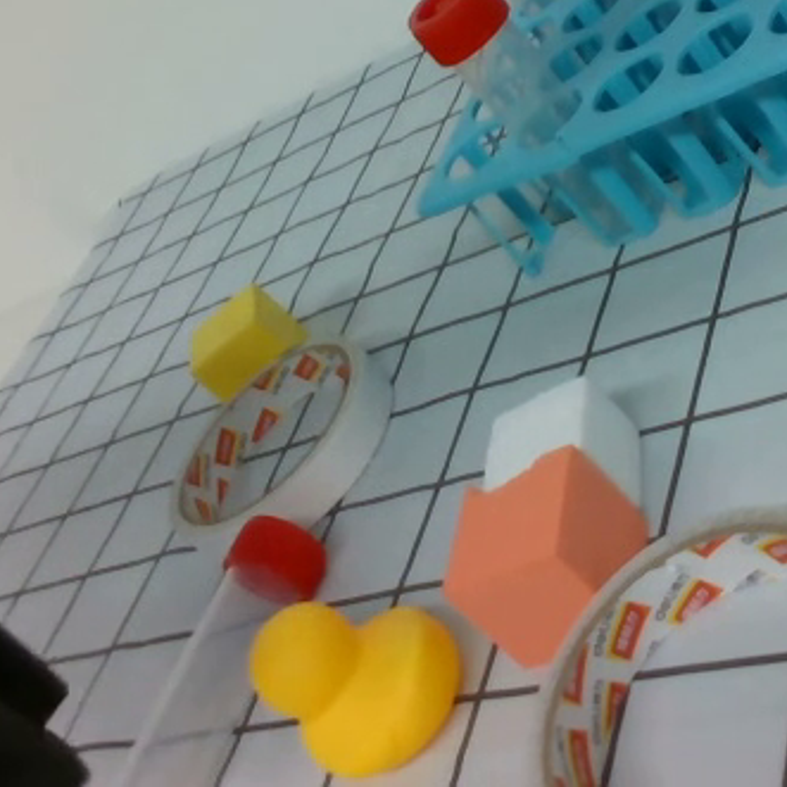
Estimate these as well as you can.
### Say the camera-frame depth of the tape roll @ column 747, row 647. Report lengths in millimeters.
about 323 millimeters

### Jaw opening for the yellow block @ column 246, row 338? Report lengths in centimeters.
about 4.5 centimeters

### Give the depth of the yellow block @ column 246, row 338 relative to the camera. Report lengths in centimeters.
about 56.0 centimeters

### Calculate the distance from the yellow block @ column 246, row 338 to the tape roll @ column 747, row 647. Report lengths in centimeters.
about 28.6 centimeters

